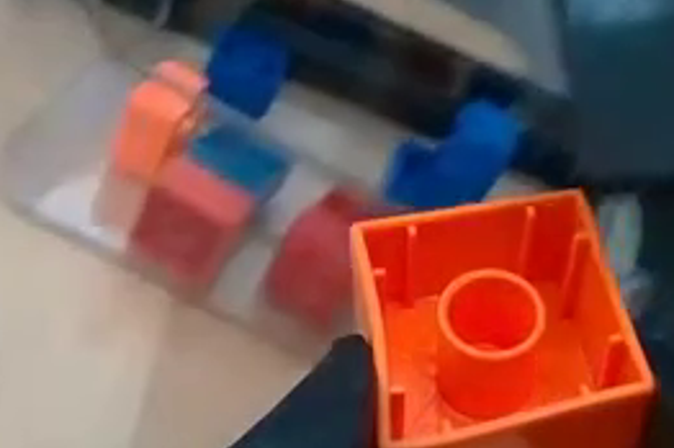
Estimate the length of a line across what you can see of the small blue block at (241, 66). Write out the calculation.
True span ≈ 3.5 cm
Endpoints: (212, 52), (279, 85)
Apparent span = √((279 - 212)² + (85 - 52)²) = 75 px
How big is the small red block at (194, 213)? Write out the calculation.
True span ≈ 3.7 cm
Endpoints: (163, 267), (217, 176)
Apparent span = √((217 - 163)² + (267 - 176)²) = 106 px
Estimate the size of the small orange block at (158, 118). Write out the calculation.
True span ≈ 4.9 cm
Endpoints: (139, 176), (177, 62)
Apparent span = √((177 - 139)² + (176 - 62)²) = 120 px
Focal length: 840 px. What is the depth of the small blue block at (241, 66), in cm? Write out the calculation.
Distance = focal length × true span / apparent span = 840 × 3.5 / 75 = 39.2 cm
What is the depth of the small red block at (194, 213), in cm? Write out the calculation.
Distance = focal length × true span / apparent span = 840 × 3.7 / 106 = 29.3 cm
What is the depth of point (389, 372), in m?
0.10
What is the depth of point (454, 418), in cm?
9.9
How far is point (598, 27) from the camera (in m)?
0.10
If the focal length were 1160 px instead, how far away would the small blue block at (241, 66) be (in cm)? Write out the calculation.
Distance = focal length × true span / apparent span = 1160 × 3.5 / 75 = 54.1 cm
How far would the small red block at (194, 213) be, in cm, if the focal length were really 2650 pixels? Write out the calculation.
Distance = focal length × true span / apparent span = 2650 × 3.7 / 106 = 92.5 cm
